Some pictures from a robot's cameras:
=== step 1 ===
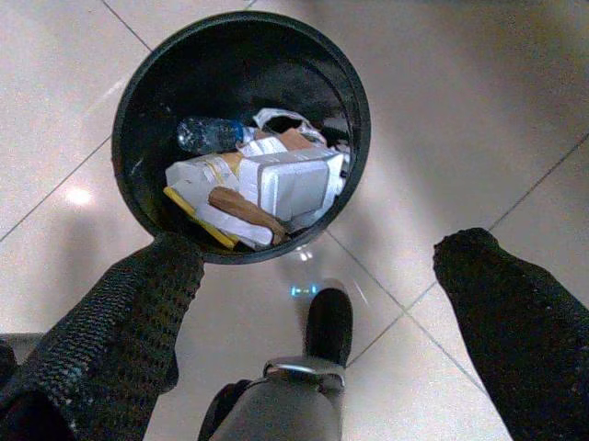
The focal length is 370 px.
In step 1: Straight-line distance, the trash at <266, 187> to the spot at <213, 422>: 0.247 meters.
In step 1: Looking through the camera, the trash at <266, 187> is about 0.421 meters away.
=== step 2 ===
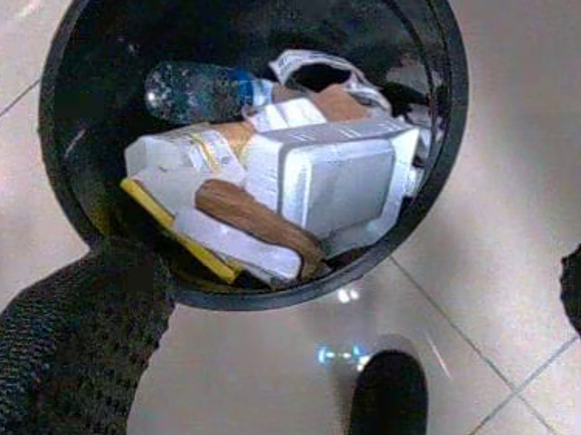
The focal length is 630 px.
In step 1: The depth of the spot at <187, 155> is 0.509 meters.
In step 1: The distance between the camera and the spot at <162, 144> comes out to 0.477 meters.
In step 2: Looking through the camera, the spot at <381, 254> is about 0.401 meters away.
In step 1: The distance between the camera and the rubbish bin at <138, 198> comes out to 0.403 meters.
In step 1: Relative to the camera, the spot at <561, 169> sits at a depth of 0.574 meters.
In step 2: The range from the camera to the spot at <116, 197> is 0.459 meters.
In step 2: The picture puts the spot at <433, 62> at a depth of 0.414 meters.
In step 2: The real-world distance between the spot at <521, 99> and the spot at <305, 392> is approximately 0.351 meters.
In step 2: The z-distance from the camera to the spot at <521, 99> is 0.602 meters.
